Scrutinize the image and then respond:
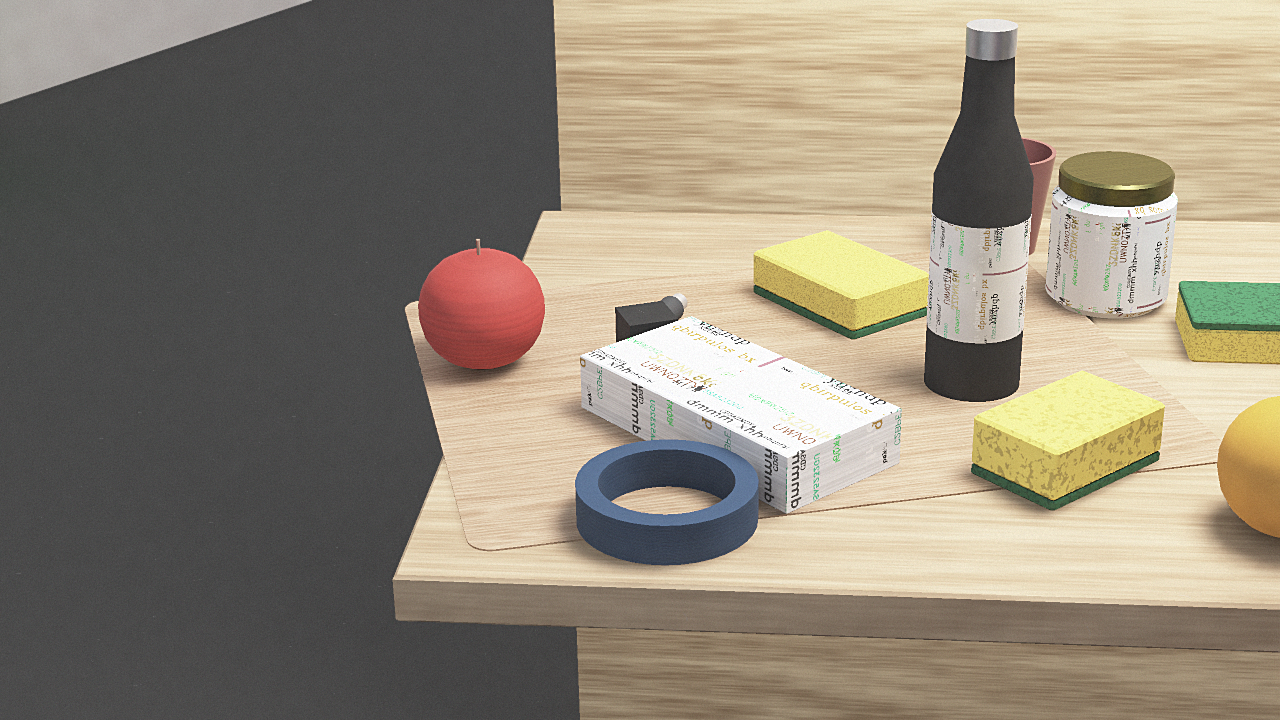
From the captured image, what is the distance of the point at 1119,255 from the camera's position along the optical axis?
1.295 meters

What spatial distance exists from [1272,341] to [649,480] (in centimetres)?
43.0

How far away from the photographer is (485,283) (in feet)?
4.009

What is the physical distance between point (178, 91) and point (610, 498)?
3.786m

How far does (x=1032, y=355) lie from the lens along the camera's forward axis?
4.160 feet

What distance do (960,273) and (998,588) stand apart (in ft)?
0.788

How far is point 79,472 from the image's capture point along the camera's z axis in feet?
9.361

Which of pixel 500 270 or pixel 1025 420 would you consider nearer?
pixel 1025 420

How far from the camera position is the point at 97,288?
3.510 m

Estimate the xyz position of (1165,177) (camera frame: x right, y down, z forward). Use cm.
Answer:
(35.1, -12.2, 129.4)

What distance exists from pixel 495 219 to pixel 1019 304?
2673 millimetres

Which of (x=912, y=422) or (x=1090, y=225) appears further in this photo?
(x=1090, y=225)

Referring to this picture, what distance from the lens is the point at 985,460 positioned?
1.107 metres

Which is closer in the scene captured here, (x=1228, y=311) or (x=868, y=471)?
(x=868, y=471)

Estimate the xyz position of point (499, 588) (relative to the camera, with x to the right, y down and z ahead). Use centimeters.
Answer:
(-7.4, 12.1, 102.5)

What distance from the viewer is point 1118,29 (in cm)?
161.6

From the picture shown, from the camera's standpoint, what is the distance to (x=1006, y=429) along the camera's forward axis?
108.9cm
